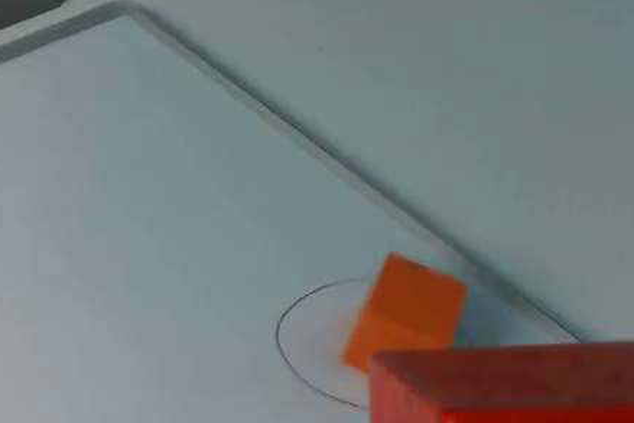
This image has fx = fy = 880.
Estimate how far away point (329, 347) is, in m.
0.525
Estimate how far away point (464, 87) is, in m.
0.742
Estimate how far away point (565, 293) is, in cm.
59.9
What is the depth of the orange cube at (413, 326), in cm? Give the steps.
Physical span ≈ 5.0 cm
Edges: (365, 306), (451, 342)
Span in pixels = √((451 - 365)² + (342 - 306)²) = 93 px
Depth = focal length · physical span / span in pixels = 880 · 5.0 / 93 = 47.3 cm
